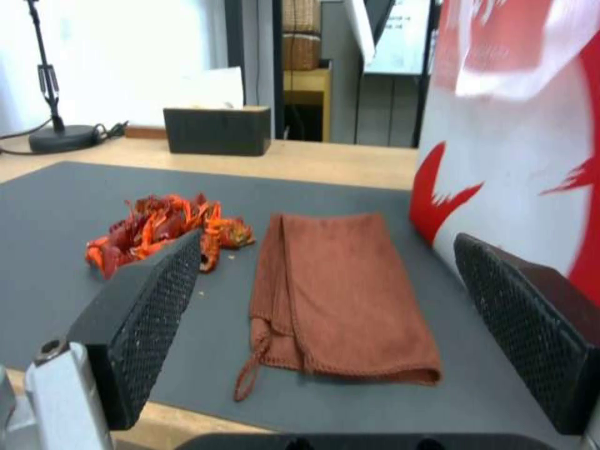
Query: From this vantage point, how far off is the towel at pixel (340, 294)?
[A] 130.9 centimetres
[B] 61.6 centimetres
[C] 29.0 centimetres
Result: C
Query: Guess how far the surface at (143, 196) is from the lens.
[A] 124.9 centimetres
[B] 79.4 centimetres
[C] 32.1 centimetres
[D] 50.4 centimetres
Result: D
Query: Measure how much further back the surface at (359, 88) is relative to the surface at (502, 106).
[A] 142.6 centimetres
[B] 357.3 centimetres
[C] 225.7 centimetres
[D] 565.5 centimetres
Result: C
